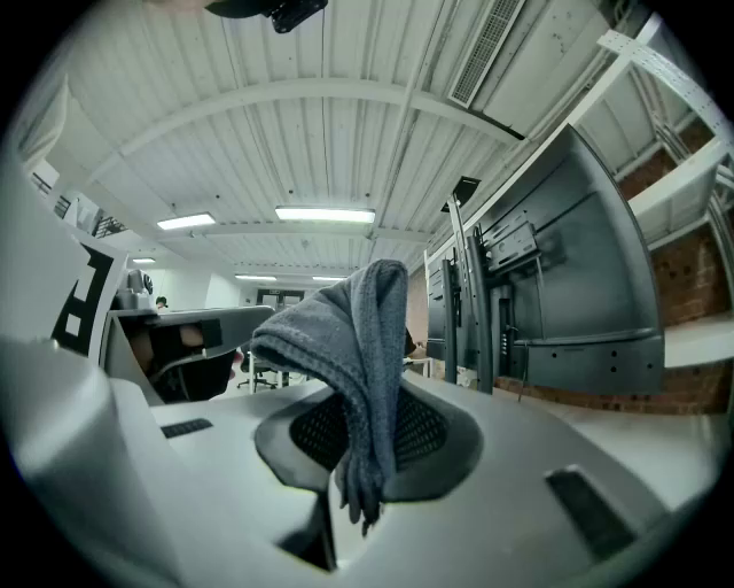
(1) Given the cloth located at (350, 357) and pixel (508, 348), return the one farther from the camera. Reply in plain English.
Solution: My answer is pixel (508, 348).
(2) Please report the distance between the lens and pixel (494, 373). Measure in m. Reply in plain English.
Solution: Close to 0.47 meters.
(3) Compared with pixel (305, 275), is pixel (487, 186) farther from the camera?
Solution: No.
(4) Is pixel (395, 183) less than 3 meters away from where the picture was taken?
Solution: Yes.
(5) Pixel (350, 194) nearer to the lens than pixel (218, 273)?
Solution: Yes.
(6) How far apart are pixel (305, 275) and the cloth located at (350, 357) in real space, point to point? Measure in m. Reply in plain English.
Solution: I get 4.62 meters.
